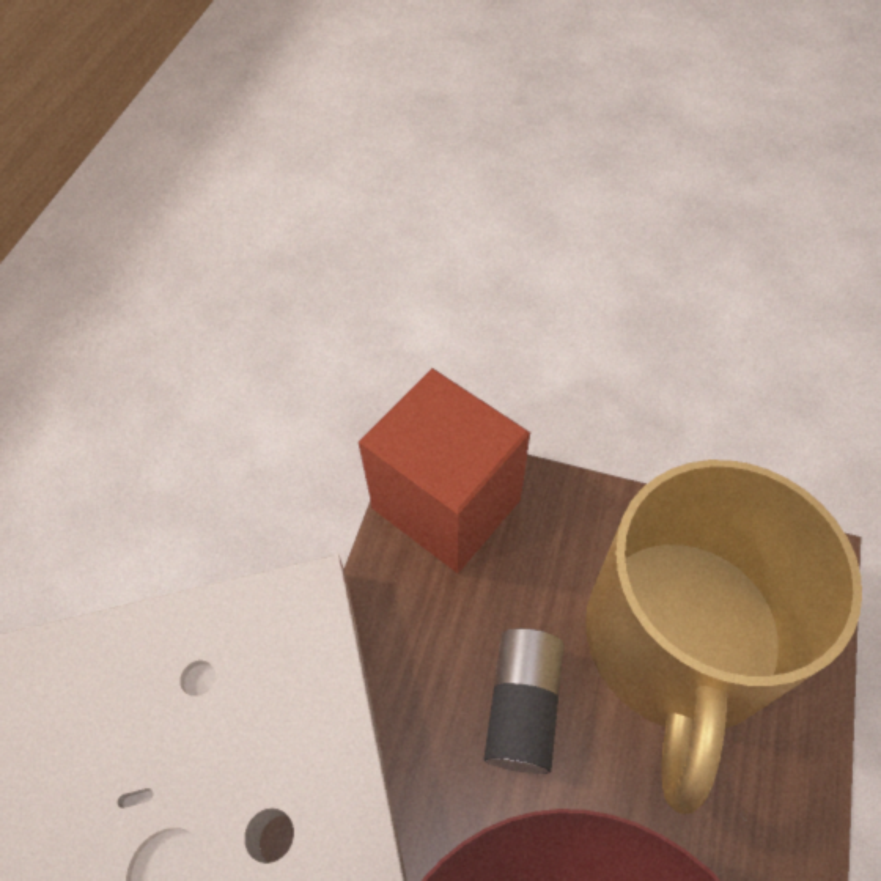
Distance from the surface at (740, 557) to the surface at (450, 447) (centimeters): 14 centimeters
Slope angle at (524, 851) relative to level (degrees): 59 degrees
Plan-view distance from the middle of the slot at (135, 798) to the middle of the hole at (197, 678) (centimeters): 5 centimeters
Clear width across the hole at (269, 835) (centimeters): 2 centimeters
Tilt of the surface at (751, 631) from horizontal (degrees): 0 degrees
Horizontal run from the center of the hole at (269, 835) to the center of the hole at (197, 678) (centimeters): 6 centimeters
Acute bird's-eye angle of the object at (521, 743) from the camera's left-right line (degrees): 80 degrees
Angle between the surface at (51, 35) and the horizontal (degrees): 90 degrees
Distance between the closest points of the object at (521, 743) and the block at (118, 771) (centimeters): 4 centimeters
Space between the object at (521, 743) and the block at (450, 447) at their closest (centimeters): 4 centimeters
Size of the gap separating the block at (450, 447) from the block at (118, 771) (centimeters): 3 centimeters
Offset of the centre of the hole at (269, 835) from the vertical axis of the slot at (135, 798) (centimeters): 5 centimeters
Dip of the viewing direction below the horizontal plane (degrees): 59 degrees
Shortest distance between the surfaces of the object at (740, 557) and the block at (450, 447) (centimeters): 5 centimeters
